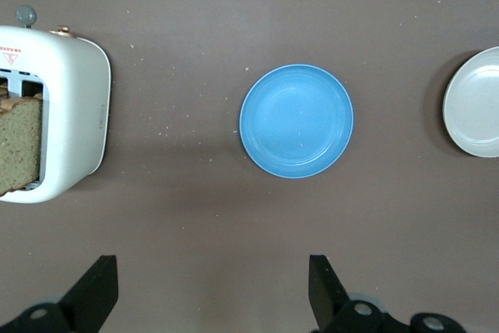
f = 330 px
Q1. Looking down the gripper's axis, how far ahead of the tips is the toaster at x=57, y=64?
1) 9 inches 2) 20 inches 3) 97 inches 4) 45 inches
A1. 1)

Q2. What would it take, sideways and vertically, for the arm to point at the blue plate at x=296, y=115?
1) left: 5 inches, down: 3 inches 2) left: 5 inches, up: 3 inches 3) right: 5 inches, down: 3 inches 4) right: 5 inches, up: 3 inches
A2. 4)

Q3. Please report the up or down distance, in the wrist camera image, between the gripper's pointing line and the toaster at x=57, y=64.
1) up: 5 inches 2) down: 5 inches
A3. 1)

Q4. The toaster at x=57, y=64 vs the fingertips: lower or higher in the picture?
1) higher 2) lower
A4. 1)

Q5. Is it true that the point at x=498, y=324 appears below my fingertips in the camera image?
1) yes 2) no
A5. 1)

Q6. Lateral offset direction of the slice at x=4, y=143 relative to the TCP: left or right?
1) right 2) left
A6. 2)

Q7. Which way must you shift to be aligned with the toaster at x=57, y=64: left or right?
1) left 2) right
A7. 1)

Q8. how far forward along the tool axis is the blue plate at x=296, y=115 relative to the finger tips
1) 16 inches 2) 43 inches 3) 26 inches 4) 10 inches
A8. 1)

